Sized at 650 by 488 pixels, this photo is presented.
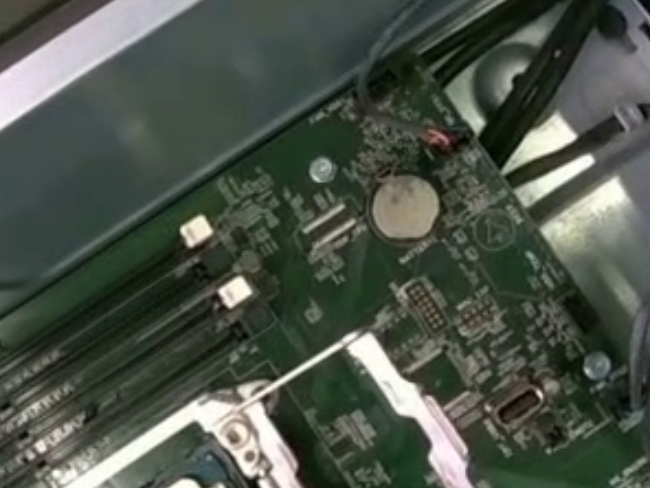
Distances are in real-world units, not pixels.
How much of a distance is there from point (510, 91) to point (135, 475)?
6.50 inches

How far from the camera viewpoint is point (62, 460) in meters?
0.265

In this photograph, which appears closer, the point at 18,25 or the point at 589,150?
the point at 18,25

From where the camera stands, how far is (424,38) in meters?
0.270

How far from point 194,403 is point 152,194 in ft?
0.207

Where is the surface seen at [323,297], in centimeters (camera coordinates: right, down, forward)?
(0.0, 1.6, 26.4)

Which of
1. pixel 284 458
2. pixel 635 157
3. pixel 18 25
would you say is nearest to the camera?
pixel 18 25

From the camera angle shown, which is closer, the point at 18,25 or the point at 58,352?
the point at 18,25

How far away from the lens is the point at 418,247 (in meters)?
0.264

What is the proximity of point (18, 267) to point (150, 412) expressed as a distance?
60 mm

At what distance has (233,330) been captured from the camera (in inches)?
9.95

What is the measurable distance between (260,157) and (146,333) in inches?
2.49

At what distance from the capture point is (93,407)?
0.265 metres

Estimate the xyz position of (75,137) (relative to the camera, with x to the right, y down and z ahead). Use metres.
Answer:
(-0.049, -0.021, 0.172)

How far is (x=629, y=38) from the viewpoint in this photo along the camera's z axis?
0.279 meters

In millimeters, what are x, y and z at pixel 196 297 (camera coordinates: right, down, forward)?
(-38, 16, 263)

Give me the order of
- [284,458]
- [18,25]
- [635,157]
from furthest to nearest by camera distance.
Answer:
[635,157], [284,458], [18,25]

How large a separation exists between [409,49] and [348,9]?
0.257 feet

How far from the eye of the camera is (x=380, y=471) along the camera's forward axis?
26.1 cm

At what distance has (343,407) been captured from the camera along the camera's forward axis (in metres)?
0.263

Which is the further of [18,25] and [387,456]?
[387,456]

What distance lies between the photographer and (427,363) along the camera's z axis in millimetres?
262
